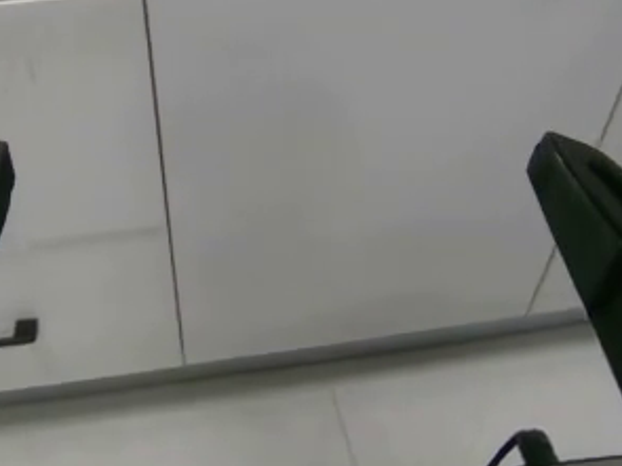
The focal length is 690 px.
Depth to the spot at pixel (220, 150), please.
about 0.549 meters
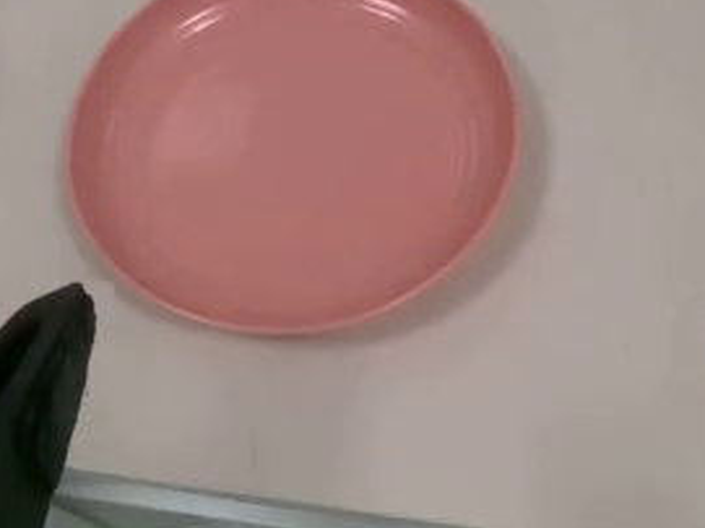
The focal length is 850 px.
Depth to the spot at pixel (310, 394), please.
about 0.301 meters
